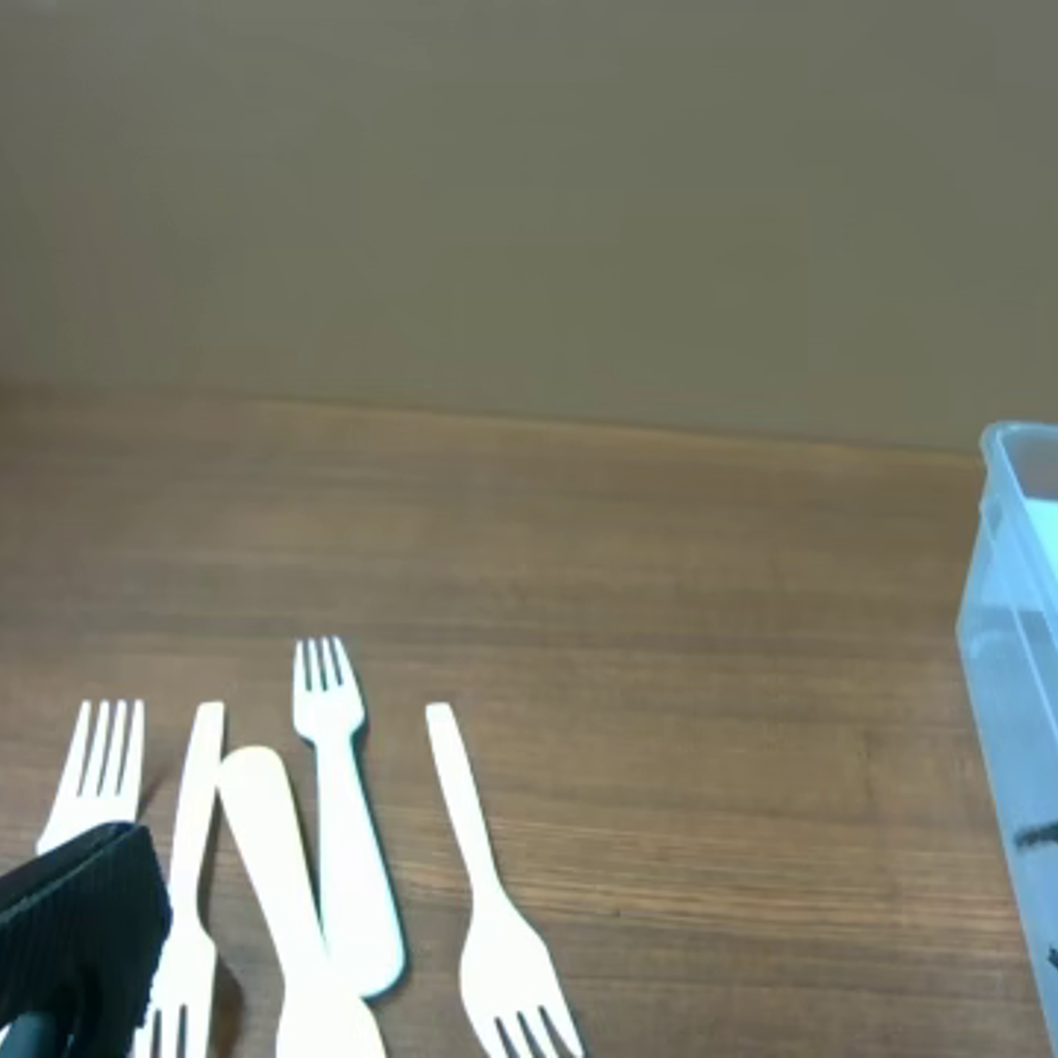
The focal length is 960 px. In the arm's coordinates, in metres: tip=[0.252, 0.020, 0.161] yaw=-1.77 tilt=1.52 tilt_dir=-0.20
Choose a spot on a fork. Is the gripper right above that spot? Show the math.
Fork: at (506, 974)
Where the gripper would land: below the image
Offset right in the image ≈ -0.021 m
Offset up in the image ≈ 0.109 m
Image right, in the arm's axes = (cos(yaw), sin(yaw)) = (cos(-1.77), sin(-1.77)) = (-0.198, -0.980)
Image up, in the arm's axes = (-sin(yaw), cos(yaw)) = (0.980, -0.198)
Move = offset right × image right + offset up × image up = -0.021 × (-0.198, -0.980) + 0.109 × (0.980, -0.198) = (0.111, -0.001) m
New position = tip + move = (0.252, 0.020) + (0.111, -0.001) = (0.363, 0.019) m
Distance to move = √(0.111² + (-0.001)²) = 0.111 m
Lined up (within 0.02 m)? 0.111 ≥ 0.02, so no
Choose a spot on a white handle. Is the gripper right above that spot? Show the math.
White handle: at (357, 886)
Where the gripper would land: below the image
Offset right in the image ≈ -0.070 m
Offset up in the image ≈ 0.135 m
Image right, in the arm's axes = (cos(yaw), sin(yaw)) = (cos(-1.77), sin(-1.77)) = (-0.198, -0.980)
Image up, in the arm's axes = (-sin(yaw), cos(yaw)) = (0.980, -0.198)
Move = offset right × image right + offset up × image up = -0.070 × (-0.198, -0.980) + 0.135 × (0.980, -0.198) = (0.146, 0.042) m
New position = tip + move = (0.252, 0.020) + (0.146, 0.042) = (0.398, 0.062) m
Distance to move = √(0.146² + 0.042²) = 0.152 m
Lined up (within 0.02 m)? 0.152 ≥ 0.02, so no
